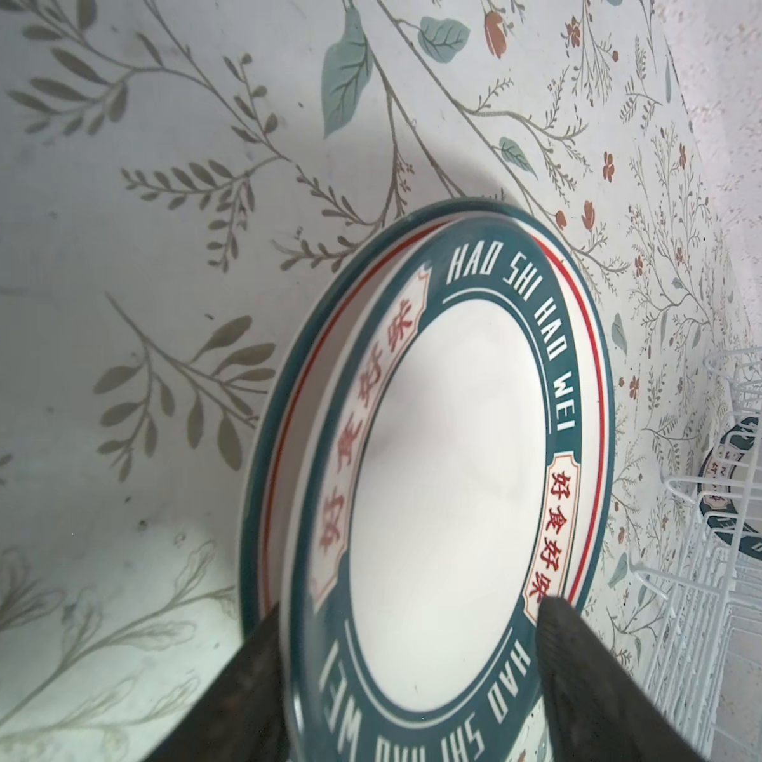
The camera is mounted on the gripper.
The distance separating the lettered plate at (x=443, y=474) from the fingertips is 2.4 in.
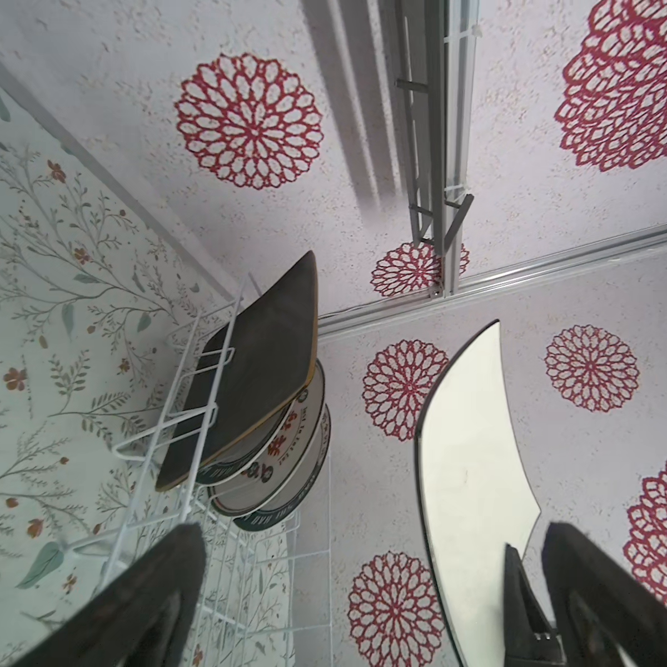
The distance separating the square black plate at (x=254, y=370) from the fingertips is 11.0 in.
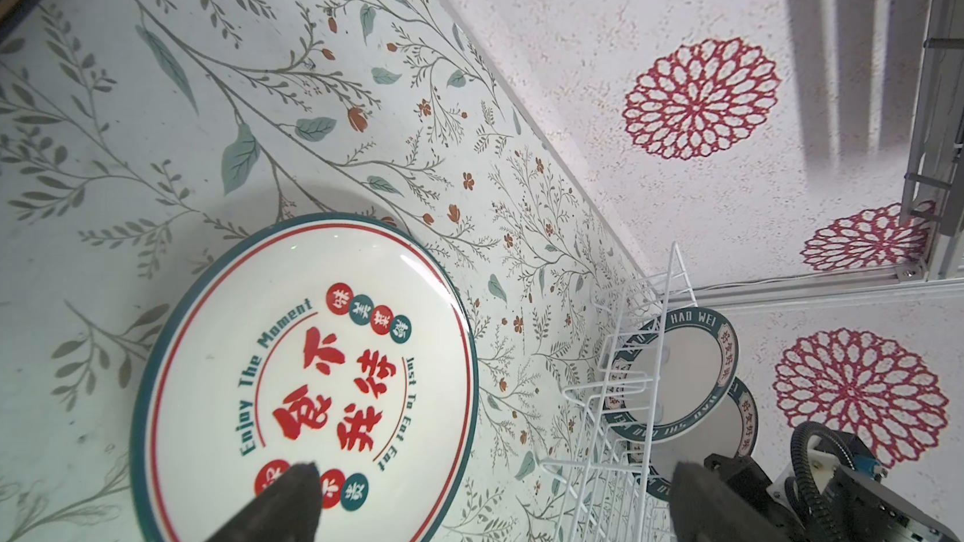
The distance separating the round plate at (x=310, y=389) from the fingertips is 6.6 in.
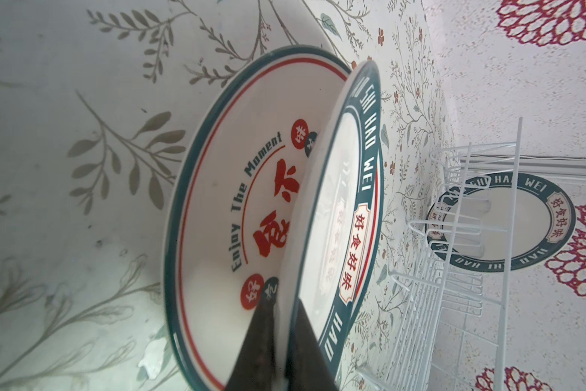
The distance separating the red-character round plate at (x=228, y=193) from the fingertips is 2.1 in.
